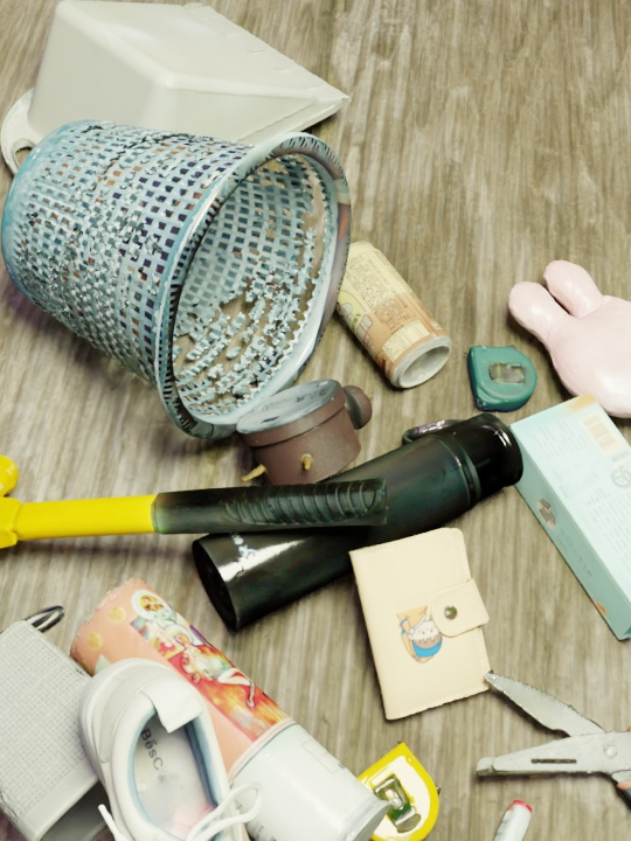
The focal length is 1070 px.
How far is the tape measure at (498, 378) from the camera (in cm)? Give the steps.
Edge pixels: (469, 378), (537, 378)
True size across the line of sight ≈ 5.5 cm
Apparent size = 537 − 469 = 68 px
Distance from the camera = focal length × true size / apparent size = 1070 × 5.5 / 68 = 86.5 cm
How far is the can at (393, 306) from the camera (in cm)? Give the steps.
Edge pixels: (348, 248), (442, 368)
True size across the line of sight ≈ 12.2 cm
Apparent size = √((442 − 348)² + (368 − 248)²) = 152 px
Distance from the camera = focal length × true size / apparent size = 1070 × 12.2 / 152 = 85.9 cm
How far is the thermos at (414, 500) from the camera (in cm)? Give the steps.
Edge pixels: (205, 591), (514, 437)
True size across the line of sight ≈ 24.9 cm
Apparent size = √((514 − 205)² + (591 − 437)²) = 345 px
Distance from the camera = focal length × true size / apparent size = 1070 × 24.9 / 345 = 77.2 cm
